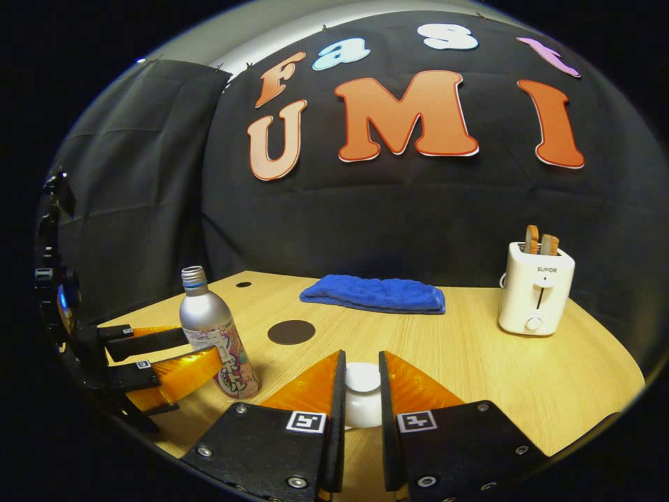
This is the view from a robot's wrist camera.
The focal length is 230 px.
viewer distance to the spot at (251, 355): 31.9 centimetres.
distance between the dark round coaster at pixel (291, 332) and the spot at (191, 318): 25.5 centimetres.
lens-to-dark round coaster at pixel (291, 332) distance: 39.9 centimetres.
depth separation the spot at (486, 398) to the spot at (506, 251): 26.6 centimetres.
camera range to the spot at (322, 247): 70.8 centimetres.
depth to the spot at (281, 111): 65.7 centimetres.
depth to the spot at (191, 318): 17.3 centimetres.
